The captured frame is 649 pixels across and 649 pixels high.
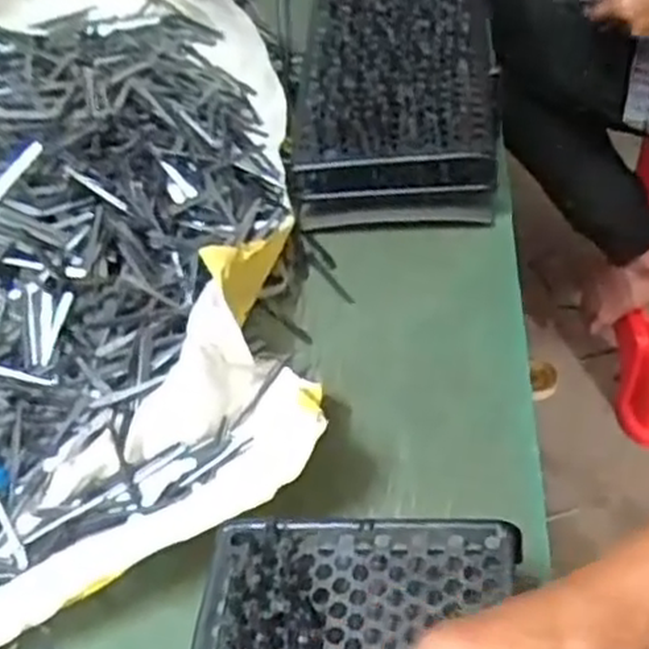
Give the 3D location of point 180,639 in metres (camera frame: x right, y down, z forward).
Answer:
(-0.075, 0.165, 0.434)

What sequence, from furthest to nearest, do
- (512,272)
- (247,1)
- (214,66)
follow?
(247,1)
(214,66)
(512,272)

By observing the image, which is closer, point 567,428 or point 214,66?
point 214,66

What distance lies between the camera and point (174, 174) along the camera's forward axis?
0.669 m

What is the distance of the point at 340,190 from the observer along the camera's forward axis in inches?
25.41

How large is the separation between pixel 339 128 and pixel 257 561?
13.88 inches

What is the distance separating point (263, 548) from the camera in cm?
39.4

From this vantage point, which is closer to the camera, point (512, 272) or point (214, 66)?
point (512, 272)

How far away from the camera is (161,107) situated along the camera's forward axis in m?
0.734

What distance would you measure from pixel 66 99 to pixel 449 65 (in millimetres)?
300

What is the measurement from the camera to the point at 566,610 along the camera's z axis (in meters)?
0.268

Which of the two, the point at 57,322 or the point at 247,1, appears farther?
the point at 247,1

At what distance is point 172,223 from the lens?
640 millimetres

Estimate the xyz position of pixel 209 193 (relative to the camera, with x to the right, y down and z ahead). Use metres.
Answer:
(-0.081, -0.093, 0.664)

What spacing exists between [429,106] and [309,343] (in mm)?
194

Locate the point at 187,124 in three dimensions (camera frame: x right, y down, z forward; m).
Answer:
(-0.103, -0.153, 0.722)

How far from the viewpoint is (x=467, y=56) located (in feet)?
2.173

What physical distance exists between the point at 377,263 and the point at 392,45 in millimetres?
169

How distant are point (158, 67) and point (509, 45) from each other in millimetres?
354

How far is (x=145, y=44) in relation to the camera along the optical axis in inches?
34.72

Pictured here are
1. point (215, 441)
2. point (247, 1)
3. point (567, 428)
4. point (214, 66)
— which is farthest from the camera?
point (567, 428)

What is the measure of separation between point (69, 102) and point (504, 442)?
0.439m

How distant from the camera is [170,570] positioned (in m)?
0.466
